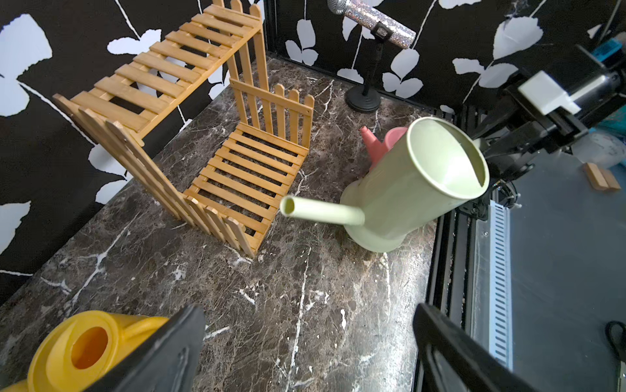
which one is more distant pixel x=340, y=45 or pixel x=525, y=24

Pixel x=340, y=45 sits farther back.

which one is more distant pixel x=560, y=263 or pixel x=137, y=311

Pixel x=560, y=263 sits farther back.

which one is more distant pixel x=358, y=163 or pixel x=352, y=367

Pixel x=358, y=163 sits farther back.

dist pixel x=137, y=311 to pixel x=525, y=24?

They're about 106 cm apart.

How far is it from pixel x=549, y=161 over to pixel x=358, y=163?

The distance is about 56 cm.

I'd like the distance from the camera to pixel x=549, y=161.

62 cm.

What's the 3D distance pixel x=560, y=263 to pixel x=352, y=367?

About 51 cm.

